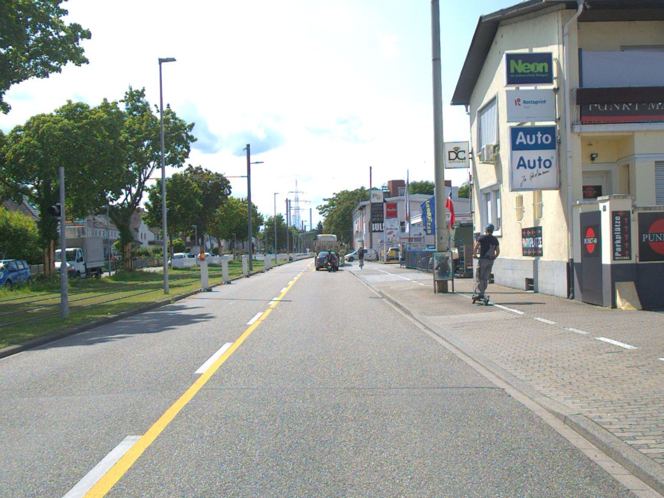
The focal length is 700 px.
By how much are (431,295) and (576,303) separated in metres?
6.12

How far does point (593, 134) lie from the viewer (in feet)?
57.6

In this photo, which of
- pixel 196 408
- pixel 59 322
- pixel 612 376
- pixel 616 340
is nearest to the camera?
pixel 196 408

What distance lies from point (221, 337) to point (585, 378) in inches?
257

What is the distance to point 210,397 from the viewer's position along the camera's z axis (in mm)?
7249

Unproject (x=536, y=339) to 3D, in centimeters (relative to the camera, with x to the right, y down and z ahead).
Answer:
(321, 136, 1100)

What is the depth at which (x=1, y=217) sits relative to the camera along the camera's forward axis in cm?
6599

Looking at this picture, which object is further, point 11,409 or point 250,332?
point 250,332

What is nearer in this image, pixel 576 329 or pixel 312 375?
pixel 312 375

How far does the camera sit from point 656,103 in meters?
17.6

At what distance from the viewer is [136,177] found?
51584mm

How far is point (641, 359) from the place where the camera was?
8.71 m

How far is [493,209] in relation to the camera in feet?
84.3

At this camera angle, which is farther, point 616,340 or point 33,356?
point 33,356

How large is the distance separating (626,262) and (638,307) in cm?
97

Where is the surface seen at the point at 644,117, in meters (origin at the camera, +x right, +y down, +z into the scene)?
(7.87, -3.17, 17.62)

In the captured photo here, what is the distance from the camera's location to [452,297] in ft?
66.5

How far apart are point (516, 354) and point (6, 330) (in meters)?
11.0

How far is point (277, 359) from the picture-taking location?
976 cm

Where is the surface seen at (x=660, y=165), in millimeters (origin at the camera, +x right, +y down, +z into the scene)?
(8410, -2024, 17923)

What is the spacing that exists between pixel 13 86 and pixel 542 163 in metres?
17.8

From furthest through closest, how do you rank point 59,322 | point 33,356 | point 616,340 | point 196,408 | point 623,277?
point 59,322 → point 623,277 → point 33,356 → point 616,340 → point 196,408

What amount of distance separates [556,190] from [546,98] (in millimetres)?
2300
